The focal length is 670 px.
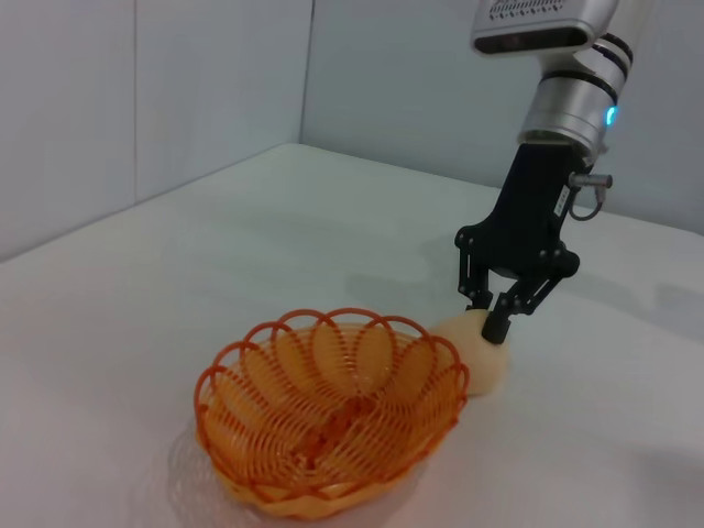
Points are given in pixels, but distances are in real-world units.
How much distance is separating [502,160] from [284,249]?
40.9 cm

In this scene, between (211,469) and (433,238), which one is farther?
(433,238)

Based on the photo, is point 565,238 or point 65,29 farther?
point 565,238

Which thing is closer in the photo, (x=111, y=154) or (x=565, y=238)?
(x=111, y=154)

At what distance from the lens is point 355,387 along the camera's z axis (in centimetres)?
41.1

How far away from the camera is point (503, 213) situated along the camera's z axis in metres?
0.464

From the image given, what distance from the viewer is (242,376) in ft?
1.228

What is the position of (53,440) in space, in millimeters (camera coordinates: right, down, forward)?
(-159, 95, 369)

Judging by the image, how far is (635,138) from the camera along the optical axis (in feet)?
2.817

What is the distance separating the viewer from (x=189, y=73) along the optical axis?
0.703 metres

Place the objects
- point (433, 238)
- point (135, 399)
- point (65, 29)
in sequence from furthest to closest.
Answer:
point (433, 238), point (65, 29), point (135, 399)

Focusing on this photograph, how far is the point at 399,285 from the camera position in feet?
1.987

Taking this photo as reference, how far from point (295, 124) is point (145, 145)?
13.50 inches

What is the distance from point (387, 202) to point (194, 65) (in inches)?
10.61

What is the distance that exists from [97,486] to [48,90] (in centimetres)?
33.7

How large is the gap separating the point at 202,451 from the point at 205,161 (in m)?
0.475

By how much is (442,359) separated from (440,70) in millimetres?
593

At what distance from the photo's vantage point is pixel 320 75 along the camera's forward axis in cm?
95.9

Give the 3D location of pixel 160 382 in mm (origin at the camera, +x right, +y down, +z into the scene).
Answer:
(-117, 73, 428)

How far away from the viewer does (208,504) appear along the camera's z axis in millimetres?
342

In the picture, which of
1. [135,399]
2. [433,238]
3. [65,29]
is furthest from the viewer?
[433,238]

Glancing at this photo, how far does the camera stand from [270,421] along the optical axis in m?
0.374

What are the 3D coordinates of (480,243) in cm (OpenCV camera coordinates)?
(9.5, -1.6, 46.9)
